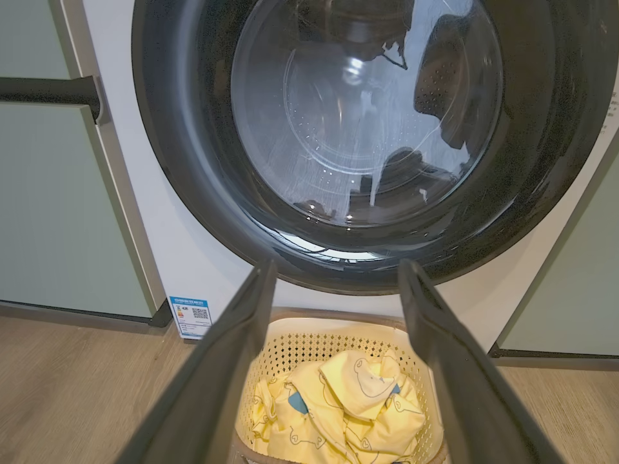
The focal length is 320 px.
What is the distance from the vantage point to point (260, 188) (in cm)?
40.5

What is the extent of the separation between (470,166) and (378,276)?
181 millimetres

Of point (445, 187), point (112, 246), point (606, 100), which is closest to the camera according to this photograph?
point (606, 100)

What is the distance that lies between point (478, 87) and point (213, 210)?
0.333 m

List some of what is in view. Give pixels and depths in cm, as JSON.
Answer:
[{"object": "dark bar handle", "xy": [11, 90], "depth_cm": 37.9}]

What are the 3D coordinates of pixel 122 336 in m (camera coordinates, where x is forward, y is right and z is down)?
(0.677, -0.383, 0.214)

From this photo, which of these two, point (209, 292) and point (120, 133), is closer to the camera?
point (120, 133)

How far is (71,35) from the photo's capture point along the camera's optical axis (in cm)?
33.9

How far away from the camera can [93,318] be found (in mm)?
706

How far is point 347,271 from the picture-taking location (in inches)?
16.76

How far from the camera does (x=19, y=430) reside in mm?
526

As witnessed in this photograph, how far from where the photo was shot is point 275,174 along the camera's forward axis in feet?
1.322

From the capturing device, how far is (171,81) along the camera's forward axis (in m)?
0.323

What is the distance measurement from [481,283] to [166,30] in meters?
0.503

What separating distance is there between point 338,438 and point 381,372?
0.102m

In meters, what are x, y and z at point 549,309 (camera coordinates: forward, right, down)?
(0.478, 0.391, 0.129)

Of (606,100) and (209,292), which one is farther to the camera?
(209,292)

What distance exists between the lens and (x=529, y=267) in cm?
43.1
